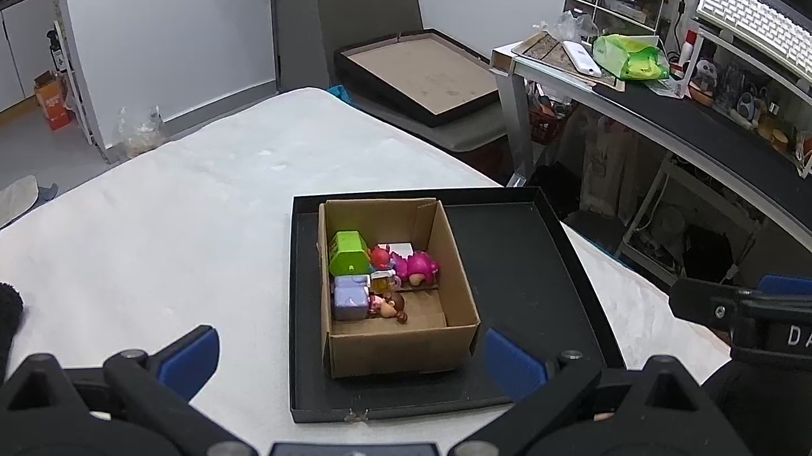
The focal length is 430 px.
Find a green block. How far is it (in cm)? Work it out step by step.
Location: (348, 252)
Opposite edges: (329, 254), (368, 251)
Size in pixels = sqrt((368 - 329)^2 + (254 - 251)^2) = 39 px
Physical size ≈ 5.1 cm
Distance from the camera = focal length * physical size / size in pixels = 430 * 5.1 / 39 = 56.2 cm
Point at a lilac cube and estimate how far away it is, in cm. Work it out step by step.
Location: (351, 299)
Opposite edges: (351, 275), (351, 320)
Size in pixels = 320 - 275 = 45 px
Physical size ≈ 5.2 cm
Distance from the camera = focal length * physical size / size in pixels = 430 * 5.2 / 45 = 49.7 cm
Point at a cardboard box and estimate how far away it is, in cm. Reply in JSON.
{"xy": [397, 350], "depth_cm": 41.0}
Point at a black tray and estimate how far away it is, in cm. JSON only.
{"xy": [527, 260], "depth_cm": 59.3}
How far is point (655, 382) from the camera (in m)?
0.071
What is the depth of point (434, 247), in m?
0.554
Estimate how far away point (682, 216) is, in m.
0.783
